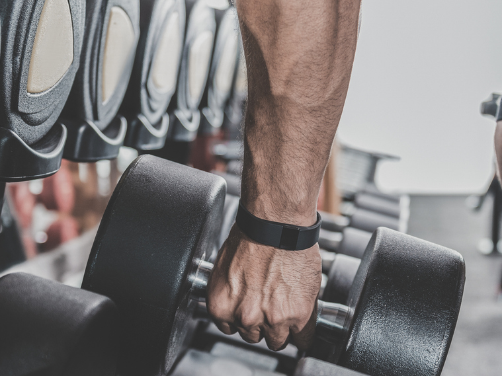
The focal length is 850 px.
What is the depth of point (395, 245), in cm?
72.8
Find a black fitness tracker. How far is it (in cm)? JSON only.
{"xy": [277, 232], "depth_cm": 75.2}
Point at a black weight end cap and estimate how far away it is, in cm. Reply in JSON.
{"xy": [42, 375], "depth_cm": 56.9}
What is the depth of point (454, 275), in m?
0.71
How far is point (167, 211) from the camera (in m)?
0.72
